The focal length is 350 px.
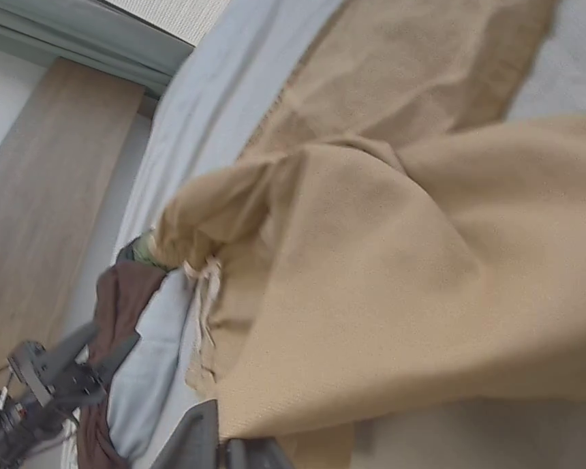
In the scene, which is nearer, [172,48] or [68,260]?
[68,260]

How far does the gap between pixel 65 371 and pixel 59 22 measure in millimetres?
1246

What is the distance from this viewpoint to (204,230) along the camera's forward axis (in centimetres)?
33.4

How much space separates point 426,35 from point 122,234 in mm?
884

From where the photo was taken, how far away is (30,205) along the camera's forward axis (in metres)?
0.875

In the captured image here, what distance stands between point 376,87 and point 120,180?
108.3 cm

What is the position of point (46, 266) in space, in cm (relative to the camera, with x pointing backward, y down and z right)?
(-84.8, 10.0, -69.7)

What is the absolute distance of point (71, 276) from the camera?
0.885m

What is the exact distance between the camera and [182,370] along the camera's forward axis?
0.388 m

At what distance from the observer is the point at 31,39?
38.16 inches

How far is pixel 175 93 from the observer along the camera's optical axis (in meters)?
1.082

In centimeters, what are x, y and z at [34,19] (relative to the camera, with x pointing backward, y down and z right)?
(-89.9, -77.4, -88.4)

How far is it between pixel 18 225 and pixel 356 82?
1.020 meters

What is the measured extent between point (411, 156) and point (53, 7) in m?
1.355

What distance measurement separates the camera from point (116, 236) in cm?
103.3

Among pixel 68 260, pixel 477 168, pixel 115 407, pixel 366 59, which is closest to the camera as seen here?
pixel 477 168

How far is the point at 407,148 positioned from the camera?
16.9 centimetres

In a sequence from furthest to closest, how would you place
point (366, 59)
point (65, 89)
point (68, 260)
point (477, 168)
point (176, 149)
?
point (65, 89) → point (68, 260) → point (176, 149) → point (366, 59) → point (477, 168)

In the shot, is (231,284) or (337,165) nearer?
(337,165)

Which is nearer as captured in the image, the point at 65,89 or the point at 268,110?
the point at 268,110

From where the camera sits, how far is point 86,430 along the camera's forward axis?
42.5 cm

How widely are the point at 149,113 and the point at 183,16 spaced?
0.412m

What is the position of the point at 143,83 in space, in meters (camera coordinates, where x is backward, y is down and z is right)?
(-1.269, -0.619, -0.591)
